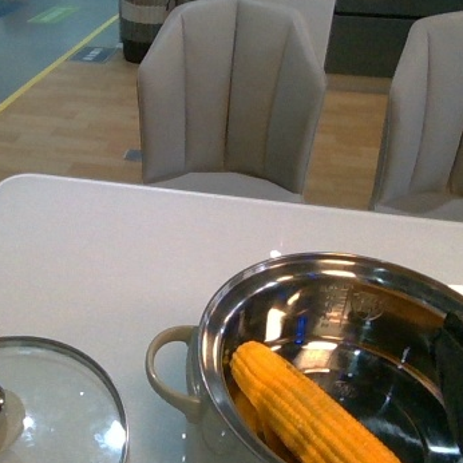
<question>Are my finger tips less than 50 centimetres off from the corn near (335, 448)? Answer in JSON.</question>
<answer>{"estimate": true}</answer>
